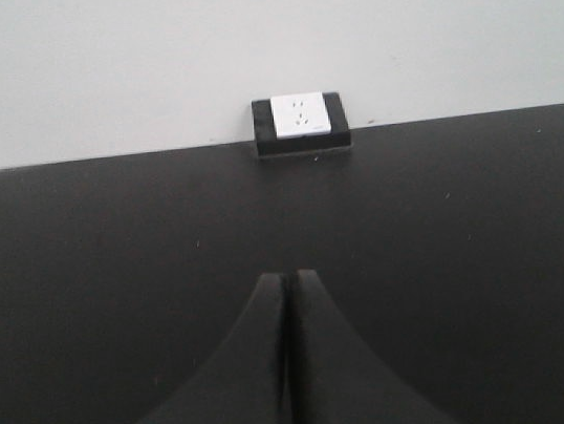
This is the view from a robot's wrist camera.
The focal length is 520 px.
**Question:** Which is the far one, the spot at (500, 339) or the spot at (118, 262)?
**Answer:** spot at (118, 262)

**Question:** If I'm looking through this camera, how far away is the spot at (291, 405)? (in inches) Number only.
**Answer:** 4.4

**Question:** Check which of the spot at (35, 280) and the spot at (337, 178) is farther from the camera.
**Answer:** spot at (337, 178)

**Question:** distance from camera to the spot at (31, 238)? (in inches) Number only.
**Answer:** 24.3

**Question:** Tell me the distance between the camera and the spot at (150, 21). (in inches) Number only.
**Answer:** 30.7

